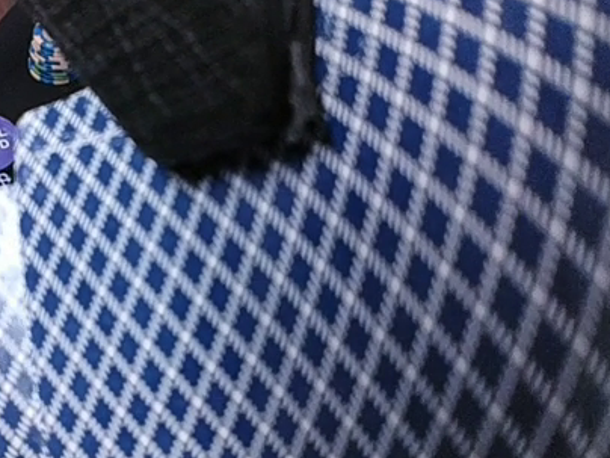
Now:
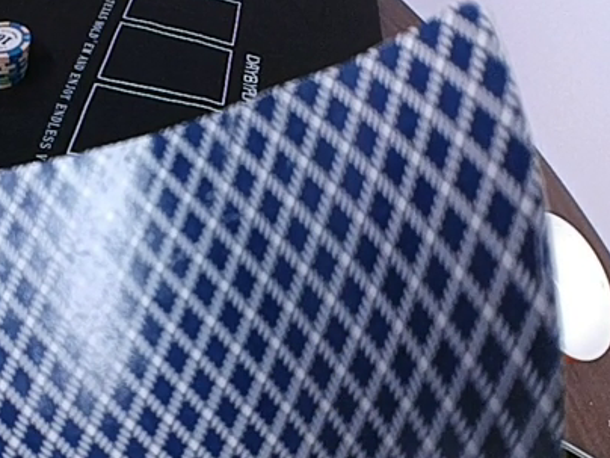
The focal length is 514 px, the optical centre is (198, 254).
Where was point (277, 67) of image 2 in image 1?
hidden
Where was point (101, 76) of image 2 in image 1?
hidden
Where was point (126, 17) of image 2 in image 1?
hidden
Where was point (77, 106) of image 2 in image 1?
hidden
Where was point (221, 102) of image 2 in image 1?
hidden
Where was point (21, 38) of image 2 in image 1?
hidden
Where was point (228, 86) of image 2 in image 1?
hidden
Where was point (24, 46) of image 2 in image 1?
hidden
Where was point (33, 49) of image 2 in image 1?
hidden
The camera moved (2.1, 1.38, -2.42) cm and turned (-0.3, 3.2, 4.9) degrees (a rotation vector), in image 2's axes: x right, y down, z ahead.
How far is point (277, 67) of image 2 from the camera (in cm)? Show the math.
In image 1: hidden, so can't triangulate
Depth by eye ≈ 40.3 cm
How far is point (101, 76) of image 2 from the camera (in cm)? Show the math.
In image 1: hidden, so can't triangulate
Depth by eye ≈ 35.6 cm
